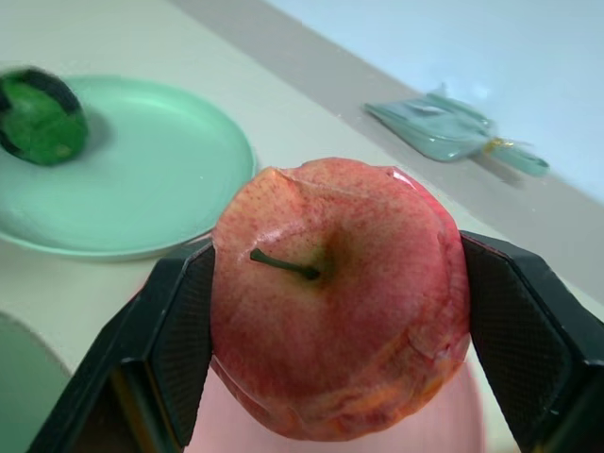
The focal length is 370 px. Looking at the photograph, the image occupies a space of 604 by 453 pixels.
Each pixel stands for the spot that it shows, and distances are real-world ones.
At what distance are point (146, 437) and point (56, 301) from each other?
17.8 cm

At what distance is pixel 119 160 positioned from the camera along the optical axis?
29.1cm

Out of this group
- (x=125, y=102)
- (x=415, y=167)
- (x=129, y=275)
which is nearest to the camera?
(x=129, y=275)

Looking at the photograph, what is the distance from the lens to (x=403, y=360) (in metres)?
0.074

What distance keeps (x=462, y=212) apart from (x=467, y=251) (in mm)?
312

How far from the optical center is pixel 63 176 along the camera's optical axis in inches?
10.36

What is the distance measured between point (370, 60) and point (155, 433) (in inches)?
22.67

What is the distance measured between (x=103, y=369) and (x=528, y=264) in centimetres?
7.8

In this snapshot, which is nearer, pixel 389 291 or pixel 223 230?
pixel 389 291

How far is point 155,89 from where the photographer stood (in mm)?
346

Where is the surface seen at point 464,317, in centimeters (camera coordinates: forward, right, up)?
(8.2, 3.7, -2.0)

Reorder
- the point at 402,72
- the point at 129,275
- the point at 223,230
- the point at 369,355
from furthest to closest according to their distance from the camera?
the point at 402,72
the point at 129,275
the point at 223,230
the point at 369,355

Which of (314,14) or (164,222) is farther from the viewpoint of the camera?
(314,14)

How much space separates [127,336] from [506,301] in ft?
0.226

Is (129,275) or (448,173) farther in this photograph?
(448,173)

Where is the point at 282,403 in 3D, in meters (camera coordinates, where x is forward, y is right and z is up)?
(0.075, -0.003, -0.036)

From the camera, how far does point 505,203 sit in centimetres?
40.5

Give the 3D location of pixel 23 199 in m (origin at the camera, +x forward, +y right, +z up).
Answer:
(0.239, -0.178, 0.017)

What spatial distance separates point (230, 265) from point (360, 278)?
0.032m

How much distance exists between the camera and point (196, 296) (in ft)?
0.254

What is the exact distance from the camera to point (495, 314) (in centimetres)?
7.4

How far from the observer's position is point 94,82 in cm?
32.7

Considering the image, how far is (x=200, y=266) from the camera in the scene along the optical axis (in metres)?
0.082
